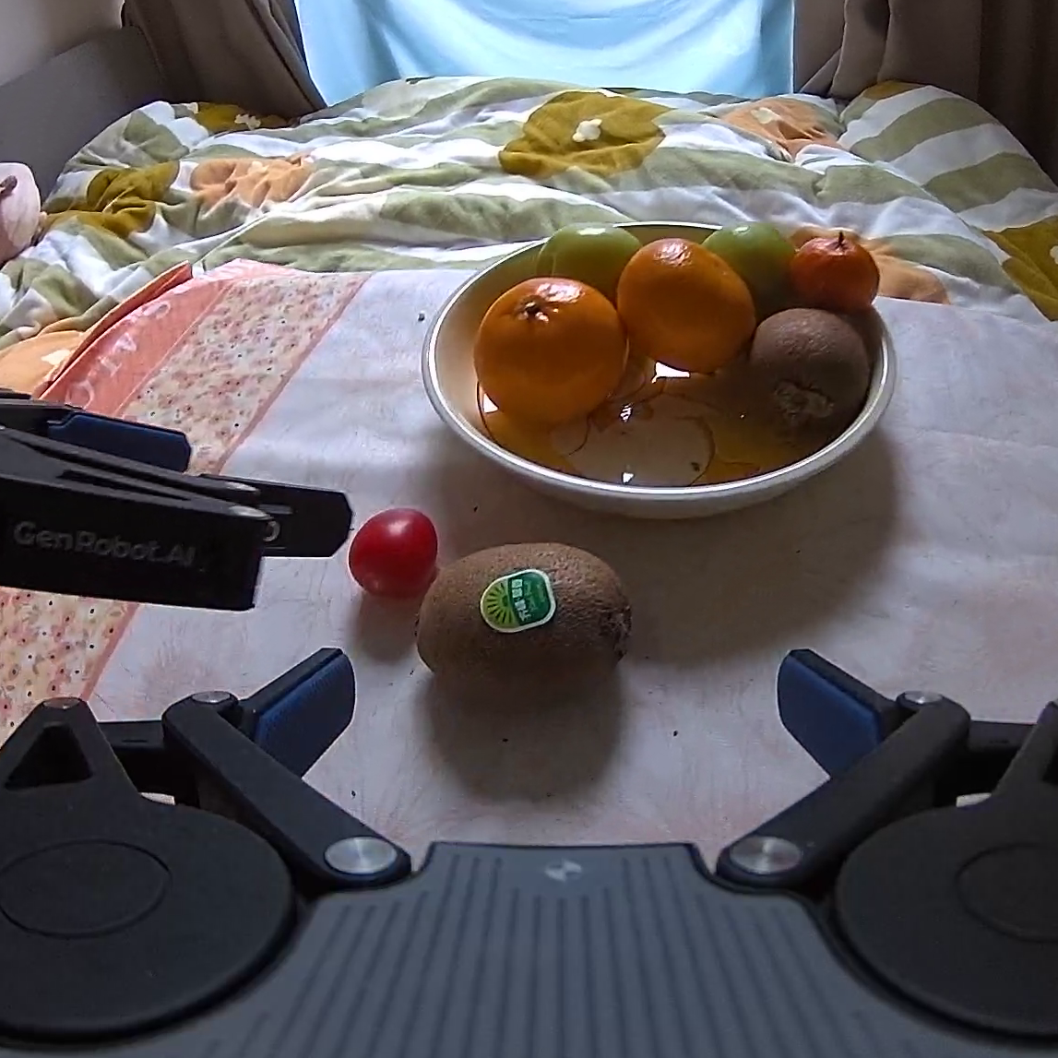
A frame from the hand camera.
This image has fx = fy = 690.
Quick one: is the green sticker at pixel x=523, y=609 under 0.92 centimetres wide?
nope

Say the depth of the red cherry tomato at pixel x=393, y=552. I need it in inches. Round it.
9

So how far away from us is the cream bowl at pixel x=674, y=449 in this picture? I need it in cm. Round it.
27

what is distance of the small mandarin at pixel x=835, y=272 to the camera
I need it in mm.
261

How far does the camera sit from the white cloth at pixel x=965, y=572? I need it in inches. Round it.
9

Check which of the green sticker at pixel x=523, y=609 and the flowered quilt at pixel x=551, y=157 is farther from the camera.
flowered quilt

